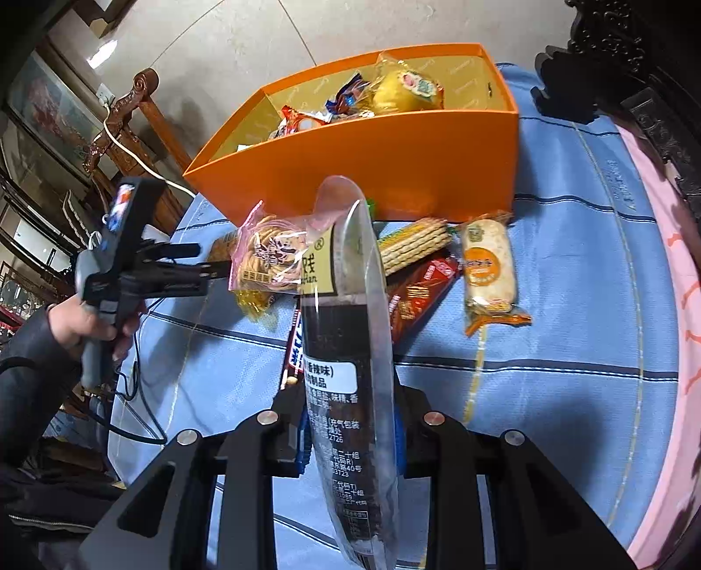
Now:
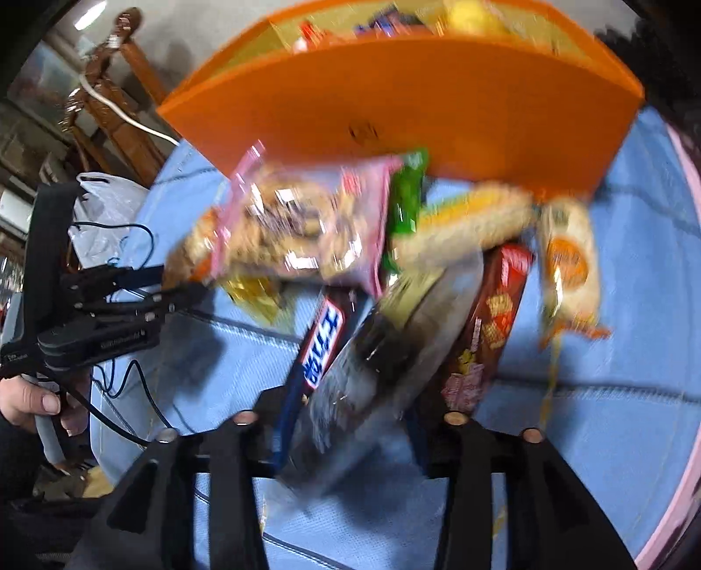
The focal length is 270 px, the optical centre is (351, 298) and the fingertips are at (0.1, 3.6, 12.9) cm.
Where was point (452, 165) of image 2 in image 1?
[393, 208]
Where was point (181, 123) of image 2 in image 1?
[200, 185]
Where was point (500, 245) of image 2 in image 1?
[425, 258]
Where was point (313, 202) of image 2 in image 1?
[291, 241]
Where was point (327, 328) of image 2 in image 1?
[301, 328]
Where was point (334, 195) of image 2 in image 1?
[305, 236]
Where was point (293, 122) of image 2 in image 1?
[281, 185]
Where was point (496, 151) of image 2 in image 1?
[424, 192]
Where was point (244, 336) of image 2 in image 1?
[248, 342]
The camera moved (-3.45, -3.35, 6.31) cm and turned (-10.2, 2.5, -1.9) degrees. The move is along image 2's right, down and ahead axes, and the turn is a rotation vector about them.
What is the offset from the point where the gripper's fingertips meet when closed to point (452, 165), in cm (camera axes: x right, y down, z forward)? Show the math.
In image 1: (393, 208)
Lens distortion: too large to triangulate
Estimated depth ≈ 15.6 cm
Right of the camera ≈ 6.8 cm
Down from the camera ≈ -9.0 cm
Offset = (right, down, depth) − fingertips = (6.8, -9.0, 15.6) − (0.1, 3.6, 12.9) = (6.7, -12.6, 2.7) cm
Between the fingers? no
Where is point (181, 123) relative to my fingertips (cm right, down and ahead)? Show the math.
In image 1: (200, 185)
Lens distortion: too large to triangulate
Estimated depth ≈ 15.9 cm
Right of the camera ≈ -14.5 cm
Down from the camera ≈ -14.9 cm
Offset = (right, down, depth) − fingertips = (-14.5, -14.9, 15.9) − (0.1, 3.6, 12.9) = (-14.6, -18.5, 3.0) cm
Between the fingers? no
